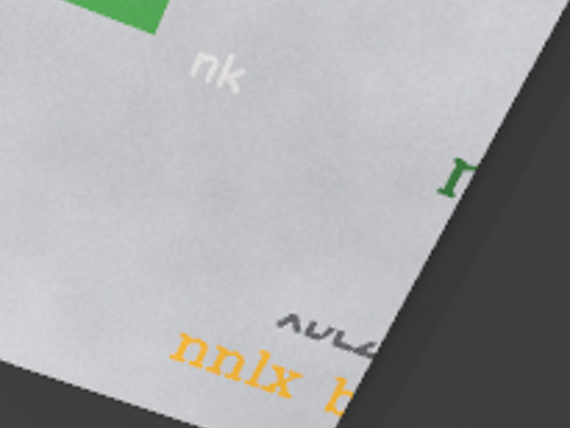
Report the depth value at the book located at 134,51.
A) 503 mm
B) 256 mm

B

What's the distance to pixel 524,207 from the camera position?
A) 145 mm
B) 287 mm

B

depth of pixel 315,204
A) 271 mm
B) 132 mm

A

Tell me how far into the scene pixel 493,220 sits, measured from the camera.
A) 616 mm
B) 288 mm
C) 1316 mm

B

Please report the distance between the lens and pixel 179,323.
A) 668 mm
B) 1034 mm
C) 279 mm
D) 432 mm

C

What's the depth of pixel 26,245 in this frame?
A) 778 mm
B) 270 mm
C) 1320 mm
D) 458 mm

B

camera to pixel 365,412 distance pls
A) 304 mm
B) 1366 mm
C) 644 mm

A

